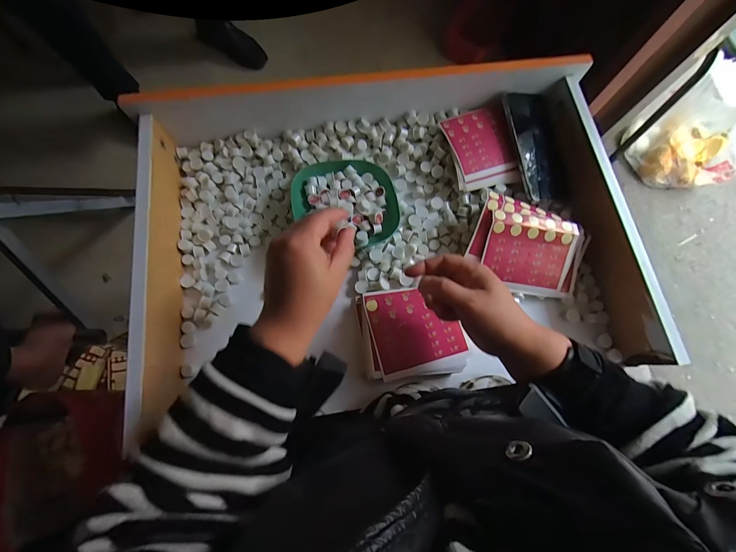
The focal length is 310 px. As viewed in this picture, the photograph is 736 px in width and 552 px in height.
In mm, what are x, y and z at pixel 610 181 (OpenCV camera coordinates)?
(302, -118, 391)

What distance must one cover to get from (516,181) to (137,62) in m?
1.320

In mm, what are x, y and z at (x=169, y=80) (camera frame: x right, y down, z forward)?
(-671, -660, 1058)

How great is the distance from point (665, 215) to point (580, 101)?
1.024 m

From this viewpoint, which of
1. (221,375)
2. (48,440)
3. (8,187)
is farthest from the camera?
(8,187)

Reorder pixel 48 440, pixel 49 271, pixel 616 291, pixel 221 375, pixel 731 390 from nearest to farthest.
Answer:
pixel 221 375 < pixel 616 291 < pixel 48 440 < pixel 49 271 < pixel 731 390

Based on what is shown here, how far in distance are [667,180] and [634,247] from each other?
1.017m

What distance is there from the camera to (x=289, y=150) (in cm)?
45.2

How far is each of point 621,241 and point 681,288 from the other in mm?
978

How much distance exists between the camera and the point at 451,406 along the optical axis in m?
0.359

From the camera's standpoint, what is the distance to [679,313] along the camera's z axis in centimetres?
106.4

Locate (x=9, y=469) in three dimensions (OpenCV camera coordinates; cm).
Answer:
(-64.9, 35.0, 56.9)

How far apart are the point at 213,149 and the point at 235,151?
0.109ft

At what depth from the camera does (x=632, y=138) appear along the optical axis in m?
1.009

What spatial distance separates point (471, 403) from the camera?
14.90 inches

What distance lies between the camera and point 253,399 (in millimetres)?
241

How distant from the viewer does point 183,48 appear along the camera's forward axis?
1.082 metres

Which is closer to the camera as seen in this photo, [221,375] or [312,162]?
[221,375]

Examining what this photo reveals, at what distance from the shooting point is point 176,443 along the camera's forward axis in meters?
0.228

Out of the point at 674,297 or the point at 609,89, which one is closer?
the point at 609,89

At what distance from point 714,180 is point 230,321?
1523mm

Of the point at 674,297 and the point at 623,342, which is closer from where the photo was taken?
the point at 623,342

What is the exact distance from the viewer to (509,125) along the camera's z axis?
438mm
